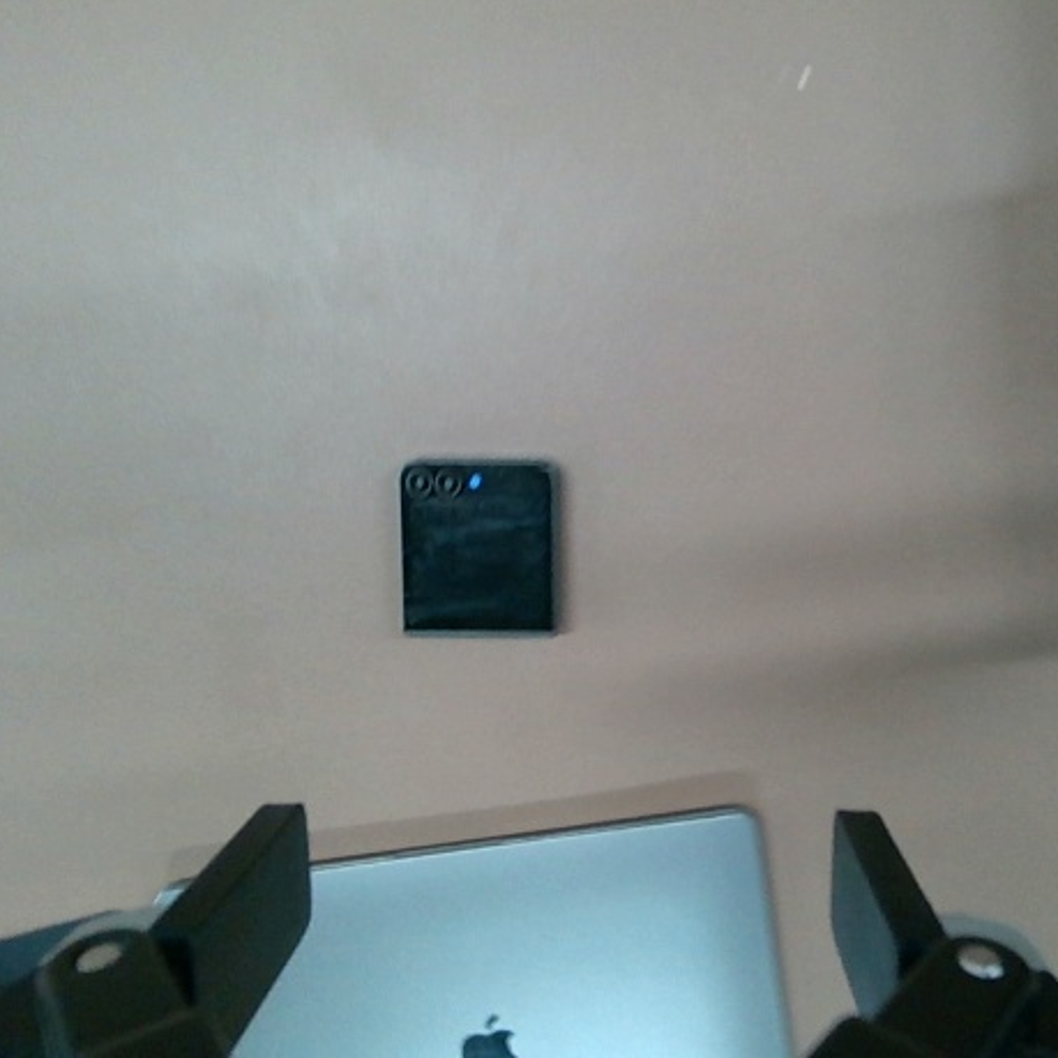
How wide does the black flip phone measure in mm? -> 73 millimetres
